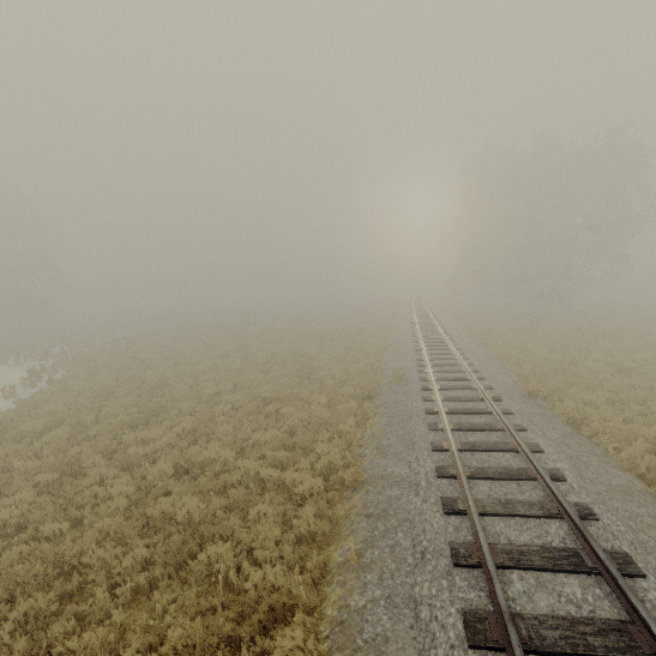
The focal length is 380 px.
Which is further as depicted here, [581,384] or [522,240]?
[522,240]

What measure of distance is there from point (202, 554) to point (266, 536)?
111 centimetres

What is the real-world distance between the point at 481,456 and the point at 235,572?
220 inches

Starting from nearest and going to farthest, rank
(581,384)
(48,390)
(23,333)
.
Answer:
1. (581,384)
2. (48,390)
3. (23,333)

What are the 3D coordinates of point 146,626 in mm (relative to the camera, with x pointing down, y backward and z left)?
(4249, -5532, 2556)

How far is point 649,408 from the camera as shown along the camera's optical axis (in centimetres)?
1176

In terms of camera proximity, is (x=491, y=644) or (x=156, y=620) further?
(x=156, y=620)

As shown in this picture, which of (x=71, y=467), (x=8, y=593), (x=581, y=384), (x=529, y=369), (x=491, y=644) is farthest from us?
(x=529, y=369)

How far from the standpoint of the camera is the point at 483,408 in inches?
448

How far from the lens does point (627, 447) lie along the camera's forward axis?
359 inches

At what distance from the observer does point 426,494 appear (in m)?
7.25

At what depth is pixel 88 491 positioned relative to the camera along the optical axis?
8906 millimetres

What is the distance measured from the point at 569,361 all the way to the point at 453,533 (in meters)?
14.8

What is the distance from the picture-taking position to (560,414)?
1115 cm

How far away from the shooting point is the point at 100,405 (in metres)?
15.7

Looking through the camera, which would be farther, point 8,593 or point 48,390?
point 48,390

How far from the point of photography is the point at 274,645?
15.9ft

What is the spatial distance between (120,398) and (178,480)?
7674mm
